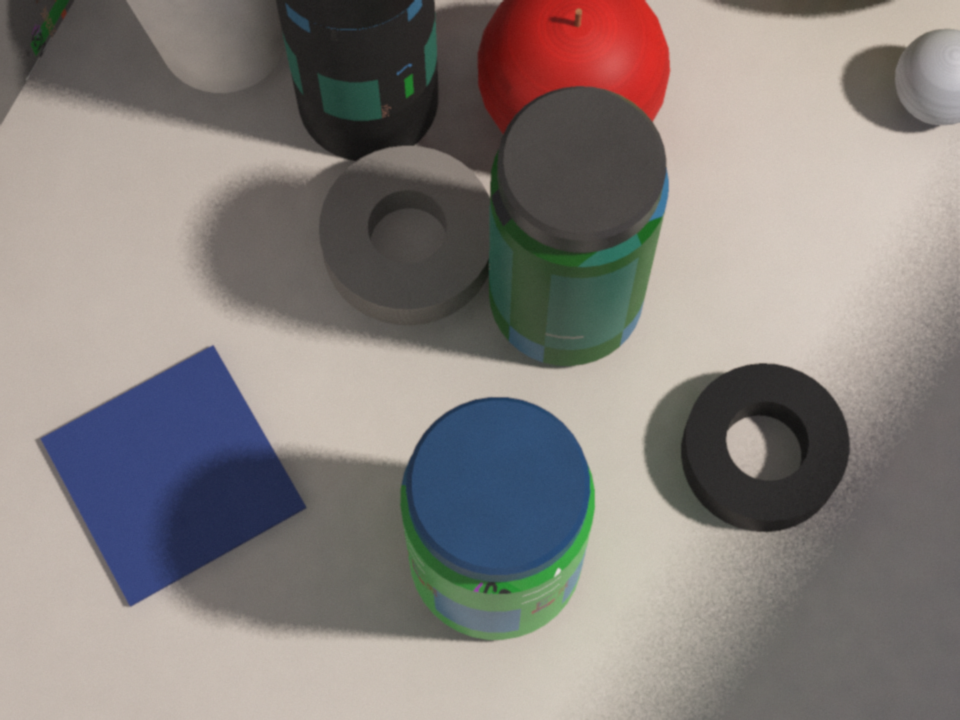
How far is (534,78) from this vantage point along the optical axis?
0.741 metres

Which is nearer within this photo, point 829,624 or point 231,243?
point 829,624

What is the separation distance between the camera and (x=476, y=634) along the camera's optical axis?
2.375 ft

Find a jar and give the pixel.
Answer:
(574,223)

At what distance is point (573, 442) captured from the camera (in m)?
0.644

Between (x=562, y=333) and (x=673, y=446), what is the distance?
7.2 cm

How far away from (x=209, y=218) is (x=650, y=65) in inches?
7.60

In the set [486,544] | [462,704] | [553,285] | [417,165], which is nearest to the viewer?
[486,544]

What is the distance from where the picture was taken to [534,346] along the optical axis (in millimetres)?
752

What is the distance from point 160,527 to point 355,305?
0.389 ft

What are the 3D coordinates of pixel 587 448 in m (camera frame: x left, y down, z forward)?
(-0.043, 0.035, 0.760)

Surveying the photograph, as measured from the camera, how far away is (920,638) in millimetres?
736

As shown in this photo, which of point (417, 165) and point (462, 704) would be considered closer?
point (462, 704)

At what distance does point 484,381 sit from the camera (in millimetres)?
769

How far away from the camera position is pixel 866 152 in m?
0.802

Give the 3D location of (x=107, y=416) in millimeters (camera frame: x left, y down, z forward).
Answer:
(149, 23, 762)

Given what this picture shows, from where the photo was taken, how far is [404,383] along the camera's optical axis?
769mm

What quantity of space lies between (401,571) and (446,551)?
0.116 meters
